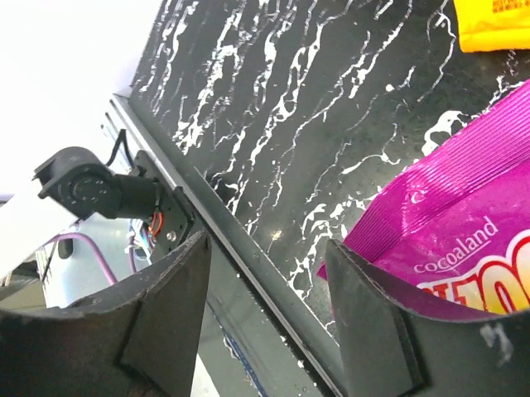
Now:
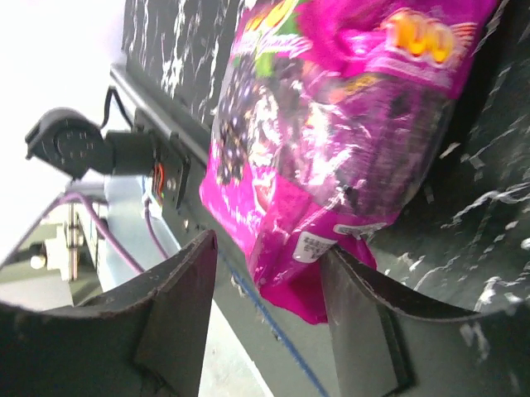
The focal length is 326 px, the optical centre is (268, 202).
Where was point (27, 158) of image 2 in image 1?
[41, 196]
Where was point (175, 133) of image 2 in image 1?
[180, 186]
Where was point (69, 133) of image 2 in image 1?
[87, 179]
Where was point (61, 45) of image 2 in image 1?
[70, 69]
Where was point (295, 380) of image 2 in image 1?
out of view
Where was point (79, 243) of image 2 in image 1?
hidden
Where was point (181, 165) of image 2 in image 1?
[185, 222]
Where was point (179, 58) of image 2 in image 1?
[199, 124]
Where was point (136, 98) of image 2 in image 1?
[140, 139]
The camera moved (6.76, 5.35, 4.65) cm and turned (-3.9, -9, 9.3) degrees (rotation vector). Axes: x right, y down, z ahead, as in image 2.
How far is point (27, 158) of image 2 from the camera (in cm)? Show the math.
In image 1: (41, 196)
Lens distortion: small
Corrected for the turn = (41, 196) rotated by (3.9, 9, -9.3) degrees = (110, 205)
Disparity in x = 110 − 27 = 83 px
Pixels from centre = 110 − 268 = -158 px
Depth = (focal length × move right − pixels from centre × move ahead) / disparity = (326 × 6.76 − (-158) × 4.65) / 83 = (2203.76 − (-734.7)) / 83 = 2938.46 / 83 = 35.4 cm
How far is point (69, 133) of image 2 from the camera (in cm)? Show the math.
In image 1: (87, 179)
Lens distortion: small
Corrected for the turn = (87, 179) rotated by (3.9, 9, -9.3) degrees = (145, 183)
Disparity in x = 145 − 69 = 76 px
Pixels from centre = 145 − 268 = -123 px
Depth = (focal length × move right − pixels from centre × move ahead) / disparity = (326 × 6.76 − (-123) × 4.65) / 76 = (2203.76 − (-571.95)) / 76 = 2775.71 / 76 = 36.5 cm
